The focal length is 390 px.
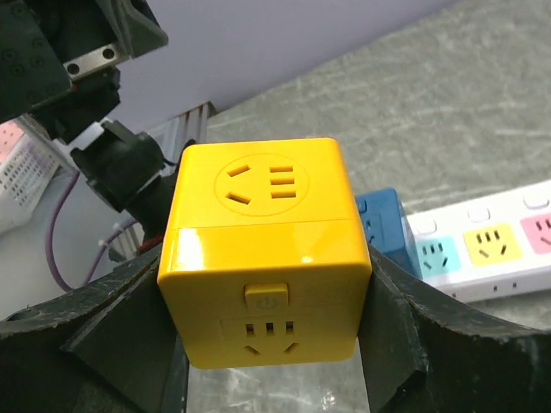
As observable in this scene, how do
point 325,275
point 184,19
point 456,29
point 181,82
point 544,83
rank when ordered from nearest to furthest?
point 325,275
point 544,83
point 456,29
point 184,19
point 181,82

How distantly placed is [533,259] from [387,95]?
12.61 inches

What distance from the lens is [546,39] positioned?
0.466 metres

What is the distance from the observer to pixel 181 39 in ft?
2.200

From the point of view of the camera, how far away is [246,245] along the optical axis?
0.359 feet

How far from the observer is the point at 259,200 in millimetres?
121

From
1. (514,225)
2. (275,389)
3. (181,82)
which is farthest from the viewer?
(181,82)

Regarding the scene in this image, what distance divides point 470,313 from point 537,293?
26.7 centimetres

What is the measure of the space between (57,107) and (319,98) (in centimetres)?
38.1

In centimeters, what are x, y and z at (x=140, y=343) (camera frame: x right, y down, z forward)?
(-3.5, 3.5, 10.3)

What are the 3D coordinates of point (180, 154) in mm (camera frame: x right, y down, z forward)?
(-161, -88, 668)

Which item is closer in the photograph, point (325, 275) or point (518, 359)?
point (518, 359)

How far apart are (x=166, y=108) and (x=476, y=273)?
2.100ft

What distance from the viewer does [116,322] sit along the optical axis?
89 millimetres

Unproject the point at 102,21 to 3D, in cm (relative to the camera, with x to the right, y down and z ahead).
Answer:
(-9.7, -10.4, 21.9)

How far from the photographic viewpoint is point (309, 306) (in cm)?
11.6

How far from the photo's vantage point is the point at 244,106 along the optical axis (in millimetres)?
691

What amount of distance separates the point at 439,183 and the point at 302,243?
33.0cm

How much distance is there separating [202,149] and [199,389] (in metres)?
0.294

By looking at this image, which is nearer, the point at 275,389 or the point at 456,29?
the point at 275,389

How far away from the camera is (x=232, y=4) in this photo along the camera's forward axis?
0.638m

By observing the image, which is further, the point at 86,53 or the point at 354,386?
the point at 354,386

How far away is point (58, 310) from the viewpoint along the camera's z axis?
8.1cm
